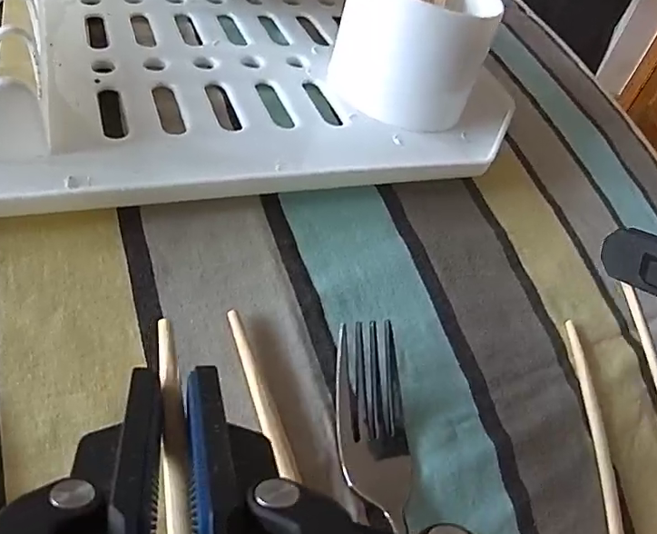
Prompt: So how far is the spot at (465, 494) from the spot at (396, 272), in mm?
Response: 83 millimeters

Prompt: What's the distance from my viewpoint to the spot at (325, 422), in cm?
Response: 16.2 centimeters

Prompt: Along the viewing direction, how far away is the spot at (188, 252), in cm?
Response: 18.0 centimeters

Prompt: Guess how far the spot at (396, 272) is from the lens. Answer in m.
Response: 0.206 meters

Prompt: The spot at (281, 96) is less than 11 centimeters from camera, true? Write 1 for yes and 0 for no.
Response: 0

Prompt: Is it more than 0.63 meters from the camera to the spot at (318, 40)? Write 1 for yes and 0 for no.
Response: 0

